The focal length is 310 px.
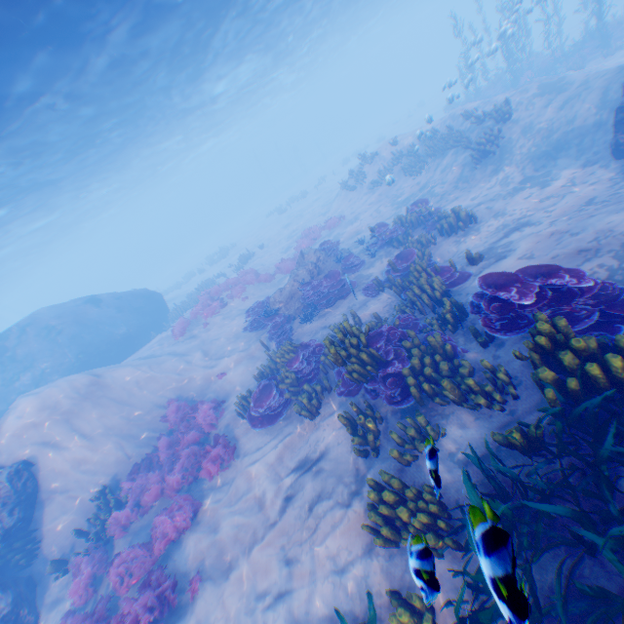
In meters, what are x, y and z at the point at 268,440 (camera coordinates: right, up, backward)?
(-1.25, -3.70, -9.01)

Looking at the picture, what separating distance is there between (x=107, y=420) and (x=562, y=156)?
64.3 feet

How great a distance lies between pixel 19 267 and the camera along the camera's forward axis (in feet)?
139

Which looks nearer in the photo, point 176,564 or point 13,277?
point 176,564

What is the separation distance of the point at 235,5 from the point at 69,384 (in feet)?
65.5

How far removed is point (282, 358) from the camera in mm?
9883

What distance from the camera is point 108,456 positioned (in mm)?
10758

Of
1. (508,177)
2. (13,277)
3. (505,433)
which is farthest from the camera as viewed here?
(13,277)

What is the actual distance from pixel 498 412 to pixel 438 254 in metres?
7.56

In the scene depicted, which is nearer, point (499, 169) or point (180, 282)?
point (499, 169)

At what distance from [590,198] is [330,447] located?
1025cm

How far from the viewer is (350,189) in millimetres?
23984

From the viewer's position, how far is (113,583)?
7.59 meters

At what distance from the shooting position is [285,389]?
9828 millimetres

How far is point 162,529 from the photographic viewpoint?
26.5 feet

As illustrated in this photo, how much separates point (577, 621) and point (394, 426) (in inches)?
141

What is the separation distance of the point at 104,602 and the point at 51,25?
54.5 ft

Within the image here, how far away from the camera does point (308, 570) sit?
572 cm

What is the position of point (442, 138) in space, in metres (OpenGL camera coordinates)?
(7.39, 9.82, -17.70)

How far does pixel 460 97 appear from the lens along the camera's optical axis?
34281 mm

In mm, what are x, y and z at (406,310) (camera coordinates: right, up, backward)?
(2653, 41, -8797)

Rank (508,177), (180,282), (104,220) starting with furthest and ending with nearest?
(104,220), (180,282), (508,177)

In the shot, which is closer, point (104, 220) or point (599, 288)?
point (599, 288)
